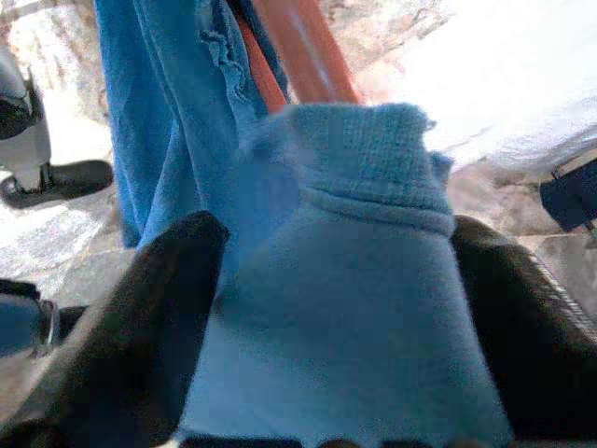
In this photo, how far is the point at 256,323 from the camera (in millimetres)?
78

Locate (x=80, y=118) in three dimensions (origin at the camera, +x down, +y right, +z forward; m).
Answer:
(-0.211, -0.437, 0.759)

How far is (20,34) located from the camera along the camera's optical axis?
770 mm

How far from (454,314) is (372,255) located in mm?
17

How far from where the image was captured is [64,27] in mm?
799

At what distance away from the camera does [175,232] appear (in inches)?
3.18

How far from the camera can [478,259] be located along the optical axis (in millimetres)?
72

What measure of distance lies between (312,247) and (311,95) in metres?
0.034

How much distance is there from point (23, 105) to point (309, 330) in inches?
19.39

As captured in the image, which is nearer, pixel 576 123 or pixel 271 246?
pixel 271 246

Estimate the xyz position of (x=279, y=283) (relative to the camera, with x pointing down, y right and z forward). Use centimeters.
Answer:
(1.2, -0.4, 7.5)

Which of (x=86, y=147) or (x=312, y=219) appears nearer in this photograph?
(x=312, y=219)

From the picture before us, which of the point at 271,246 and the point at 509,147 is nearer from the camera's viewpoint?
the point at 271,246

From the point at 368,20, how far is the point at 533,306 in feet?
3.740

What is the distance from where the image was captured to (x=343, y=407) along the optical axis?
6.8cm

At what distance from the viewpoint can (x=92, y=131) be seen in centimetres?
75.9

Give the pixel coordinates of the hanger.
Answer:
(303, 52)

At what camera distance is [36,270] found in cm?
67.6
